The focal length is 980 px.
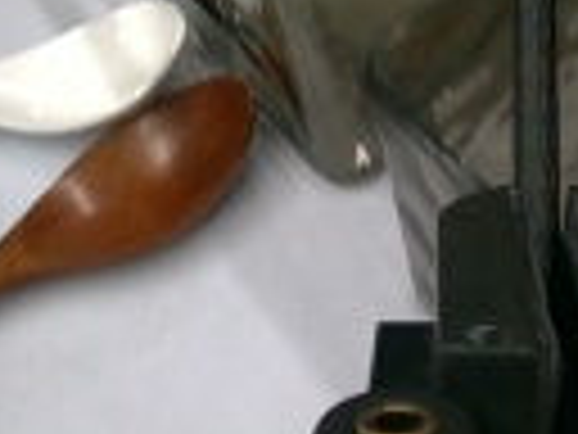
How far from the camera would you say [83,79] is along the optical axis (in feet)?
0.910

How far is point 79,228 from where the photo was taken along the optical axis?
0.812ft

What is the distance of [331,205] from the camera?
0.249 metres

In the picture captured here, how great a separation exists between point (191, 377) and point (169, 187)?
0.047 meters

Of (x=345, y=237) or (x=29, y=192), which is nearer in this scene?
(x=345, y=237)

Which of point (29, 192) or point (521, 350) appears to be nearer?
point (521, 350)

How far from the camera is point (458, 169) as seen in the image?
155 mm

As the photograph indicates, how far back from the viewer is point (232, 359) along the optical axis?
0.760 ft

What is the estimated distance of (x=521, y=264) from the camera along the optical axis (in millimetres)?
86

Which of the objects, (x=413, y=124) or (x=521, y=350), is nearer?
(x=521, y=350)

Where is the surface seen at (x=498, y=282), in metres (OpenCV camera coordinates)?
(0.018, 0.006, 0.084)

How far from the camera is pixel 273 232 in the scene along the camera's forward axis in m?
0.249

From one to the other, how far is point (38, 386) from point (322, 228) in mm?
76

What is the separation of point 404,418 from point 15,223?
0.211 meters

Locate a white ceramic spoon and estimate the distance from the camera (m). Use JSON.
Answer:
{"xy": [6, 79], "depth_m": 0.284}

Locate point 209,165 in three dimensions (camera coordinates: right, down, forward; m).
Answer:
(-0.018, -0.013, 0.246)

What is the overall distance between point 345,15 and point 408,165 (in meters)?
0.048

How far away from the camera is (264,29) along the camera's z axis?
0.216 meters
